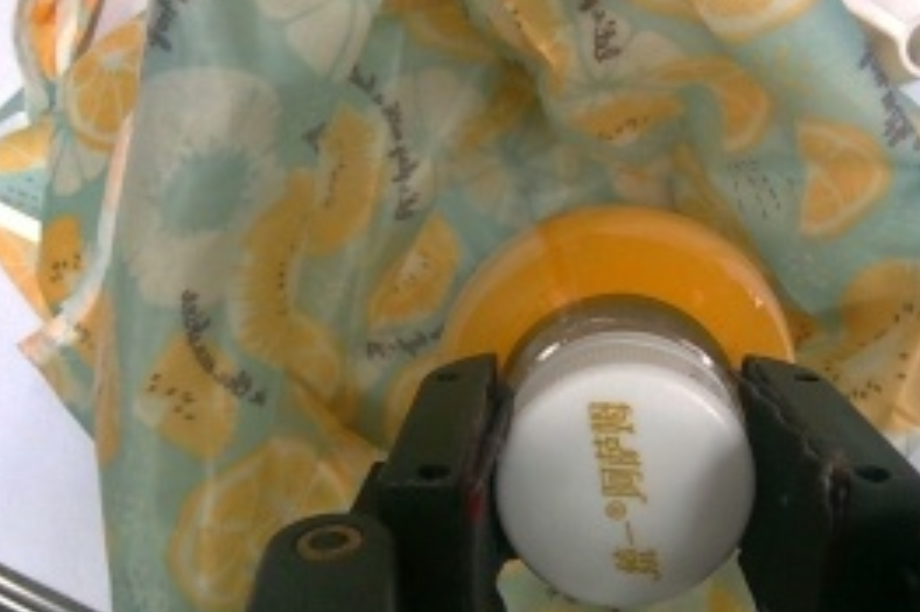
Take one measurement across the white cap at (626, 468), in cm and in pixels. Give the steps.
True size ≈ 3.5 cm
Edges: (626, 333), (626, 606)
Apparent size = 606 − 333 = 273 px
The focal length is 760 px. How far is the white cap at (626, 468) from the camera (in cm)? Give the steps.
Depth = focal length × true size / apparent size = 760 × 3.5 / 273 = 9.7 cm
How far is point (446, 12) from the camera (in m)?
0.21
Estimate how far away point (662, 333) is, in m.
0.10
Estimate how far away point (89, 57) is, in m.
0.21
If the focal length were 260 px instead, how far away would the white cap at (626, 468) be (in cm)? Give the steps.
Depth = focal length × true size / apparent size = 260 × 3.5 / 273 = 3.3 cm
